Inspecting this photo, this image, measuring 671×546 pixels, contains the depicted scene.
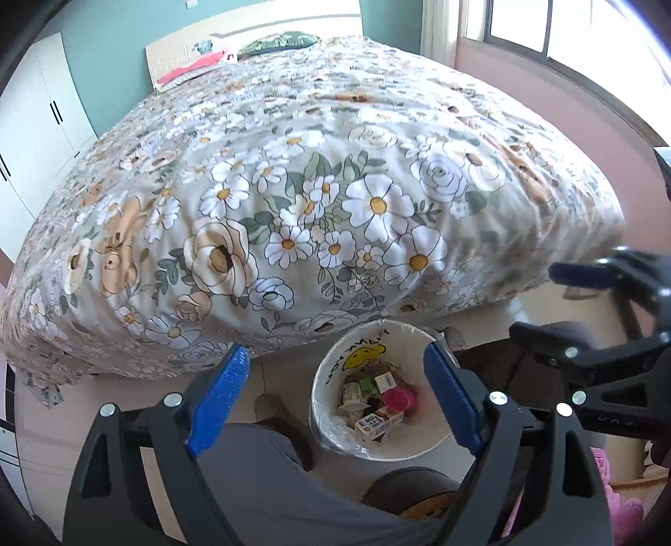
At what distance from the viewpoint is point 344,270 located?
0.913ft

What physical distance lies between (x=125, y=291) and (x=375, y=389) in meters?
0.580

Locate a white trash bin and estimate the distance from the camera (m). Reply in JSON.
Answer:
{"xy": [414, 445], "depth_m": 0.354}

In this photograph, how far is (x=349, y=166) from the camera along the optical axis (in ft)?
0.881

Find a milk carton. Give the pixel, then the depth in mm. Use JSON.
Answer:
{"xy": [378, 423], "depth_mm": 524}

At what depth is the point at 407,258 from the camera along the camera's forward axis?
0.913ft

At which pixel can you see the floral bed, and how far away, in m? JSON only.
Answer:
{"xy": [319, 189], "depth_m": 0.262}

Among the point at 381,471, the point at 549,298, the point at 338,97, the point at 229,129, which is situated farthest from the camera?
the point at 549,298

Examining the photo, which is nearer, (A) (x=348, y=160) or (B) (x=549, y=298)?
(A) (x=348, y=160)

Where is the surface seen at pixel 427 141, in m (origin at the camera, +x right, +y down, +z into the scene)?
(0.116, -0.180, 0.287)

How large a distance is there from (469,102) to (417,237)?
0.482 metres

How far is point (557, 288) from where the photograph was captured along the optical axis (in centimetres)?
74.4

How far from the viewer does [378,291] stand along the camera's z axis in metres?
0.304

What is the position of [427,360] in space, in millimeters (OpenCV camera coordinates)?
(41, 36, 107)

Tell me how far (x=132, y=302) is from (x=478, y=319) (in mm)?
839

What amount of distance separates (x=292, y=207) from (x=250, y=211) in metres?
0.047

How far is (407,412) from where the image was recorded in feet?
1.848

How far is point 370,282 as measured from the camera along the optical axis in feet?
0.957

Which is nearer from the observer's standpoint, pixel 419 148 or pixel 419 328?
pixel 419 148

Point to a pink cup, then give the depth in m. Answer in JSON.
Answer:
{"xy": [397, 398], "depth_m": 0.548}

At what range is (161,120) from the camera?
1.814 feet
